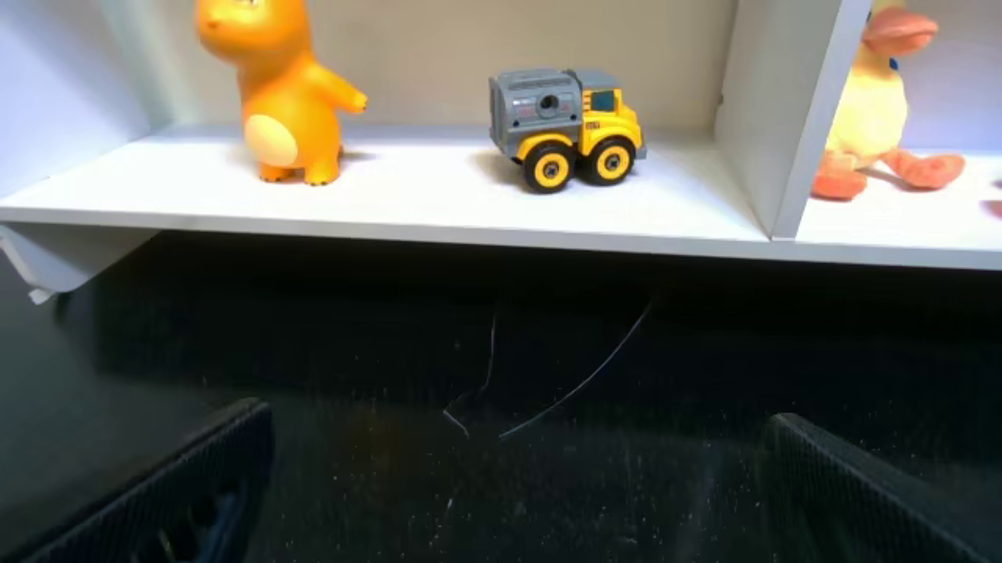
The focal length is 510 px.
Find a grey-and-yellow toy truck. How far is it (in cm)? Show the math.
Location: (565, 122)
Opposite edges: (560, 71), (572, 175)
Apparent size = √((572 - 560)² + (175 - 71)²) = 105 px
Real size ≈ 6.5 cm
Distance from the camera = focal length · real size / apparent size = 510 · 6.5 / 105 = 31.6 cm
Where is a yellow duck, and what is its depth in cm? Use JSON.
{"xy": [871, 116], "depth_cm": 31.0}
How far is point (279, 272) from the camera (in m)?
0.441
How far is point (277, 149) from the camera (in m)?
0.344
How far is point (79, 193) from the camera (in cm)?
37.6
